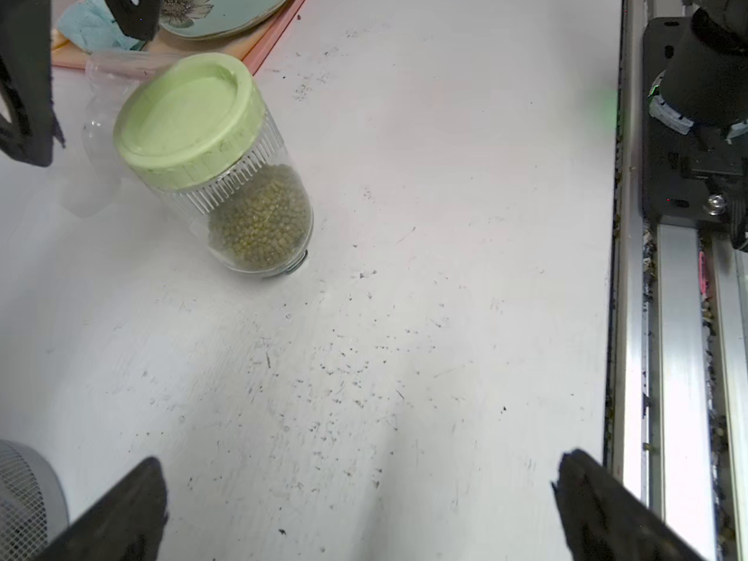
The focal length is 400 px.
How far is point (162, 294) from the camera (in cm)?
32.6
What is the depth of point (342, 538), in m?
0.219
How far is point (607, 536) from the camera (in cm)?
7.7
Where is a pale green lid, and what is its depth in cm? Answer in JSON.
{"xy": [190, 120], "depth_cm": 21.2}
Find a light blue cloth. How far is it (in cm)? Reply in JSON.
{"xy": [88, 25], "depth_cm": 53.4}
